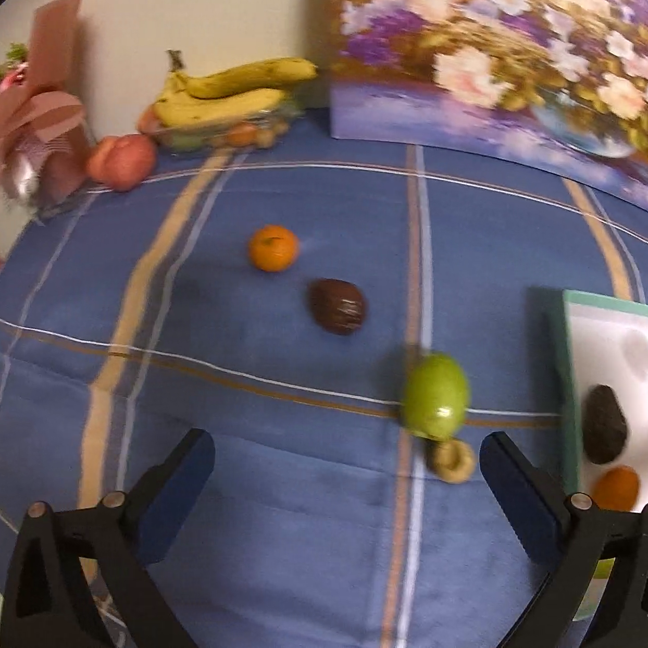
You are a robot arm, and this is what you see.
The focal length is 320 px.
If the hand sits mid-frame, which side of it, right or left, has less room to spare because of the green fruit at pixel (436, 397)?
right
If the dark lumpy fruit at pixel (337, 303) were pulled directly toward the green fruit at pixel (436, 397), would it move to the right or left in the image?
right
